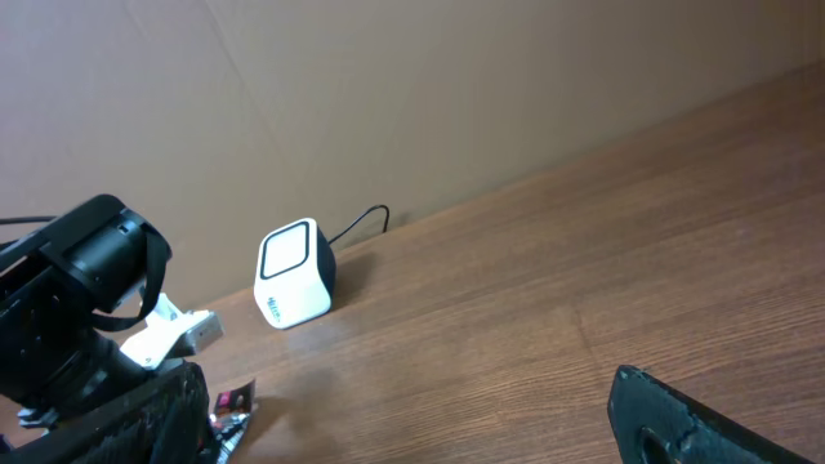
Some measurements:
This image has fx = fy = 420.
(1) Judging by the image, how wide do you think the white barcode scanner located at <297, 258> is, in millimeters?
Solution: 109 millimeters
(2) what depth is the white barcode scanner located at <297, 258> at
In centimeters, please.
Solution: 52 centimeters
